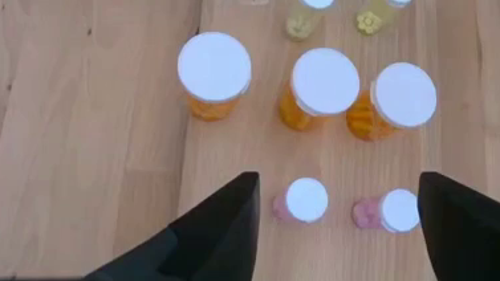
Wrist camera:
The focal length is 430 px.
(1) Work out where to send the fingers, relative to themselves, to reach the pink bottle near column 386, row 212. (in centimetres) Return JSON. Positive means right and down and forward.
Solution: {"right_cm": 4.9, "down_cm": 9.0, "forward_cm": 13.9}
